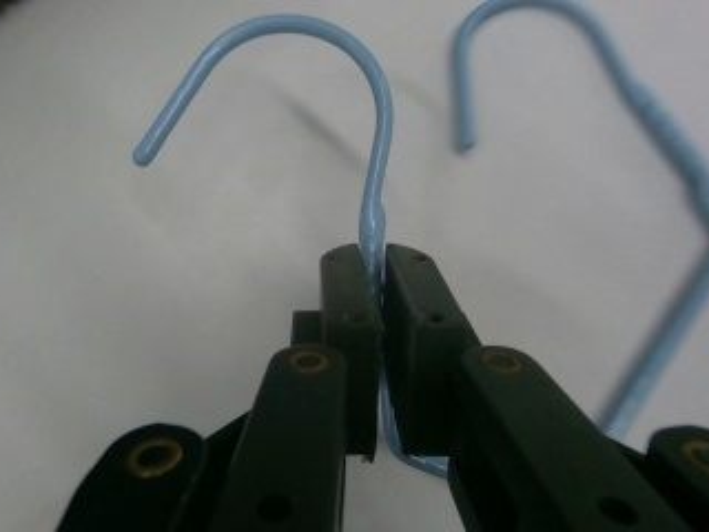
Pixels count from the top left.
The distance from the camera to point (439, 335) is seven centimetres.
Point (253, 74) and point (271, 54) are one centimetre apart.
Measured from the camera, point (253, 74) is fifteen centimetres away.
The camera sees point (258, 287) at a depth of thirteen centimetres.
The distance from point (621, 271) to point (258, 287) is ten centimetres.
